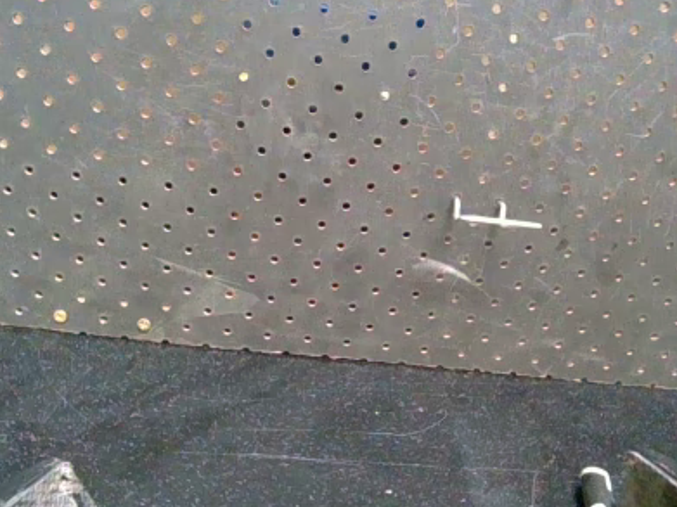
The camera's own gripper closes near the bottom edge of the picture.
[request] What's the straight-line gap from fingertip to the pegboard seen at x=141, y=154? Use a full sentence.
[reply] Measured from the fingertips, the pegboard seen at x=141, y=154 is 27.1 centimetres away.
